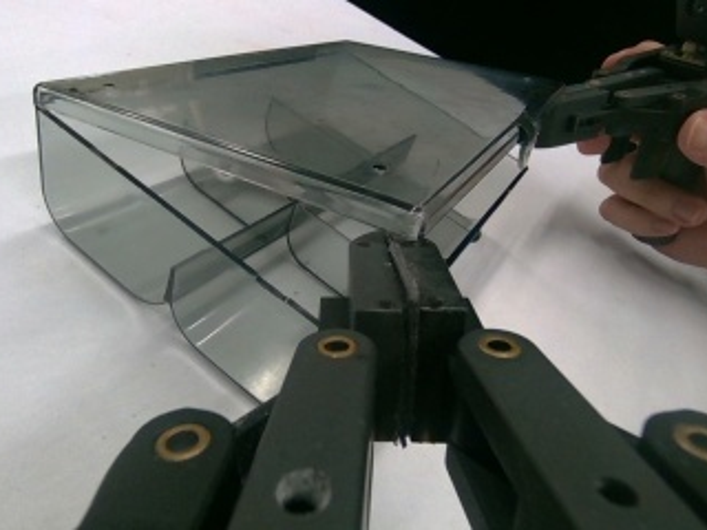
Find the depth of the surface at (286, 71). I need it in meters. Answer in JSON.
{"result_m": 0.205}
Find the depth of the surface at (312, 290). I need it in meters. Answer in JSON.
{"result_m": 0.191}
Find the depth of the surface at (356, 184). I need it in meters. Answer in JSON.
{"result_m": 0.105}
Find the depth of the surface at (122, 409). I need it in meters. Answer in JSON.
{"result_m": 0.129}
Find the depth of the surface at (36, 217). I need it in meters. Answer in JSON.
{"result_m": 0.164}
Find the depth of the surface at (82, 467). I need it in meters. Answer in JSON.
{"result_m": 0.115}
